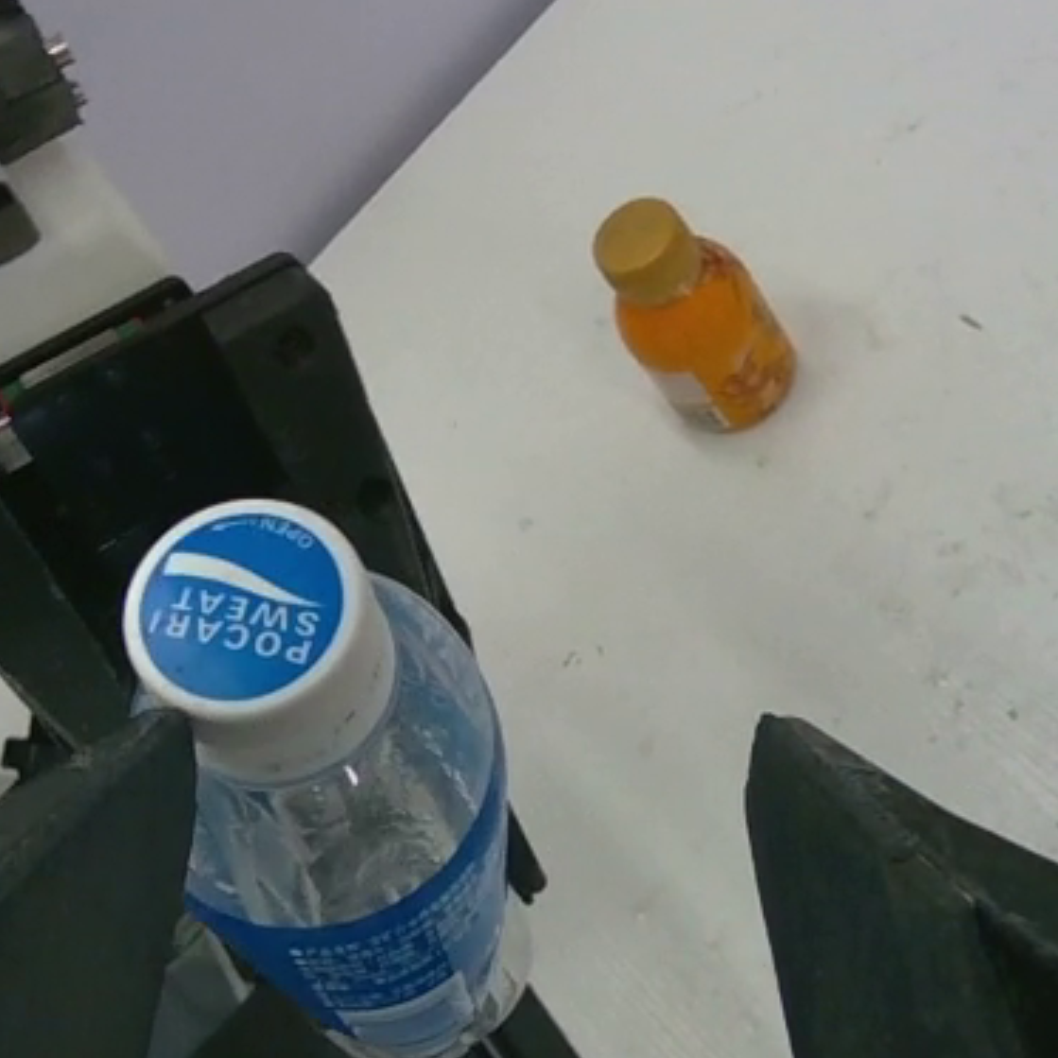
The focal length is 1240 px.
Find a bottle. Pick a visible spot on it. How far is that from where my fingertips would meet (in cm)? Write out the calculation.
Where the fingertips would meet: pixel (468, 731), depth ≈ 14.9 cm
Bottle: pixel (699, 324), depth ≈ 53.3 cm
Ahead = object depth − fingertip depth = 53.3 − 14.9 = 38.4 cm
Right of the fingertips ≈ 9.2 cm
Down from the fingertips ≈ -12.8 cm
Distance = √(ahead² + right² + down²) = √(38.4² + 9.2² + (-12.8)²) = 41.5 cm
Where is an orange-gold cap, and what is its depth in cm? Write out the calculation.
Pixel: (648, 253)
Edge pixels: (615, 210), (676, 292)
Apparent span = √((676 − 615)² + (292 − 210)²) = 102 px
Real span ≈ 4.5 cm
Distance = focal length × real span / apparent span = 1240 × 4.5 / 102 = 54.7 cm
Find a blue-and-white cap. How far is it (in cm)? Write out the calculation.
Pixel: (256, 622)
Edge pixels: (197, 513), (323, 767)
Apparent span = √((323 − 197)² + (767 − 513)²) = 284 px
Real span ≈ 3.5 cm
Distance = focal length × real span / apparent span = 1240 × 3.5 / 284 = 15.3 cm
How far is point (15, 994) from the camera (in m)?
0.092
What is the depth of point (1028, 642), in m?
0.487
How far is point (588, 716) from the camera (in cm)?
57.4
